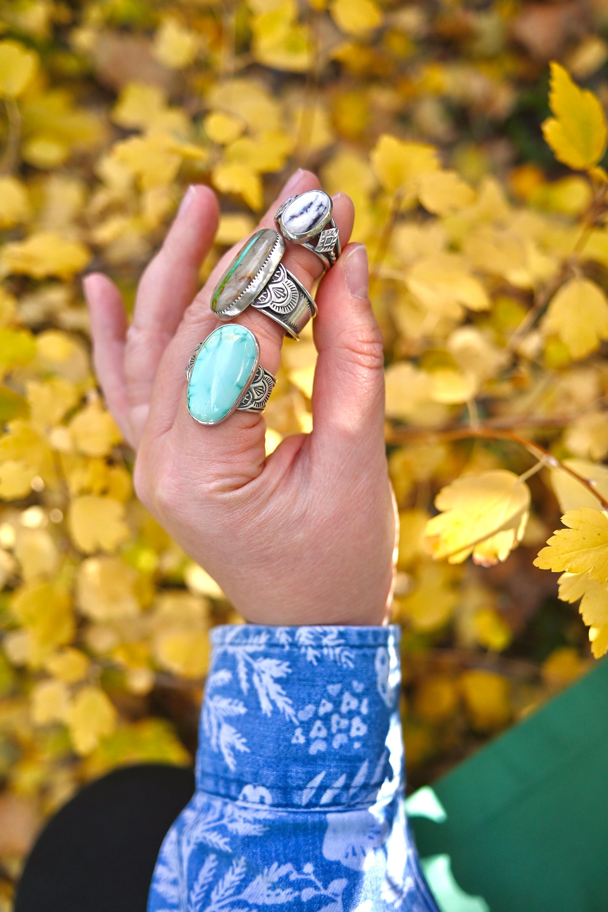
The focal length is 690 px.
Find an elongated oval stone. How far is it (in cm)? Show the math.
Position in the image: (221, 373)
Edge pixels: (200, 422), (242, 327)
Span in the image = √((242 − 200)² + (422 − 327)²) = 104 px
True span ≈ 3.2 cm
Depth = focal length × true span / span in the image = 690 × 3.2 / 104 = 21.2 cm
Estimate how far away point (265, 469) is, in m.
0.23
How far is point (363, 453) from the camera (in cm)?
23.4
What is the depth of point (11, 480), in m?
0.29
